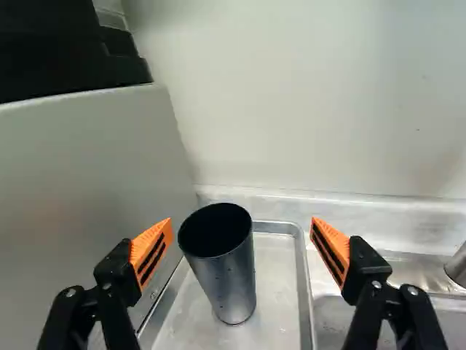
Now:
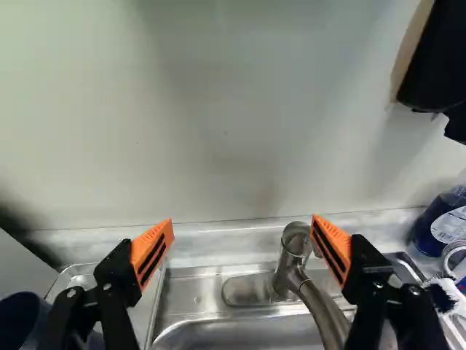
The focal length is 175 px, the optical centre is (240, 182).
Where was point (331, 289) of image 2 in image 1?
out of view
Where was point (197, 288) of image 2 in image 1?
hidden
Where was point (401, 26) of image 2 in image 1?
out of view
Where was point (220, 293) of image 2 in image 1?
hidden
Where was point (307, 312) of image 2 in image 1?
out of view
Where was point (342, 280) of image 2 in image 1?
on the gripper
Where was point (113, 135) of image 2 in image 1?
[305, 82]
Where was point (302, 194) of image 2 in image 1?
out of view
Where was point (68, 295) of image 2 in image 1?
on the gripper
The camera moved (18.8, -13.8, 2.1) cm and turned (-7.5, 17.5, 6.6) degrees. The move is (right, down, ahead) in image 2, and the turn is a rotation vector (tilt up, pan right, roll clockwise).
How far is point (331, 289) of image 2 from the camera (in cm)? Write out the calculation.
Same point in image 1: out of view, so can't triangulate
Depth by eye ~ 36.3 cm
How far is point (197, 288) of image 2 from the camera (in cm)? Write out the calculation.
Same point in image 1: hidden, so can't triangulate
Depth by eye ~ 37.5 cm
